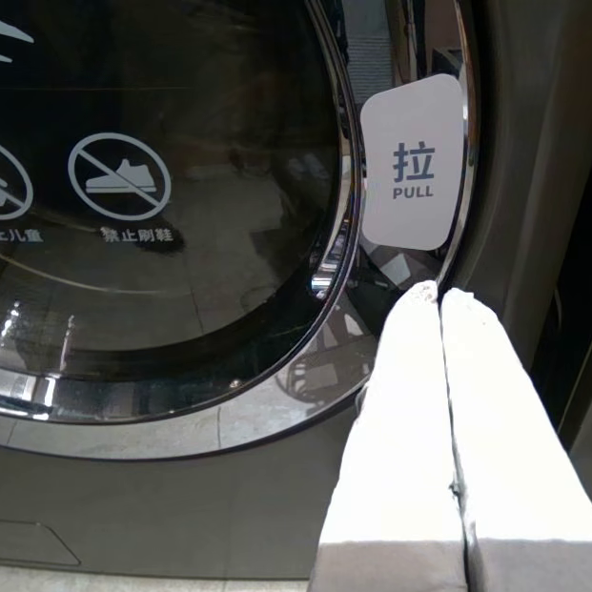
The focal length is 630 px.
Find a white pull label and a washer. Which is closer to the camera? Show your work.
White pull label: pixel (413, 122), depth ≈ 30.3 cm
Washer: pixel (73, 358), depth ≈ 45.0 cm
Compare the depths: 30.3 < 45.0
Answer: white pull label
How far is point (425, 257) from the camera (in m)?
0.36
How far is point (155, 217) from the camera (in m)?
0.36
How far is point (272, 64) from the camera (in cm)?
28.8
